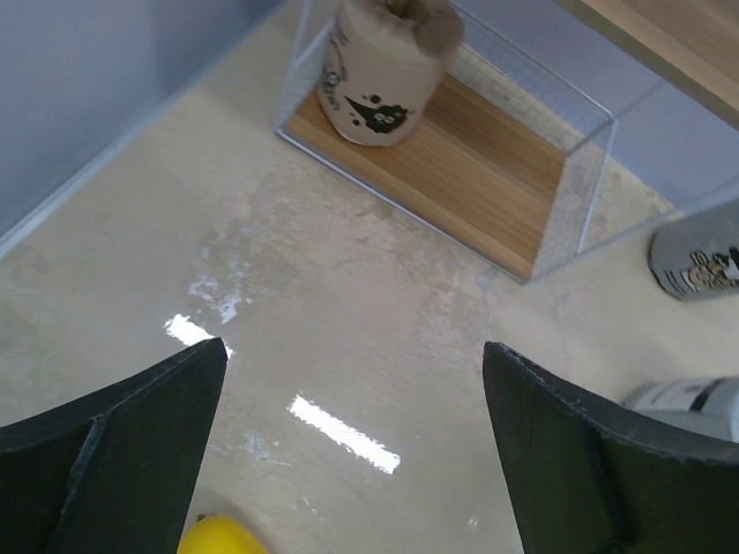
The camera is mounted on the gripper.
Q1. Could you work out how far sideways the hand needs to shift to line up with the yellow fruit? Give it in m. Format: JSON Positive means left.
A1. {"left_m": 0.094}

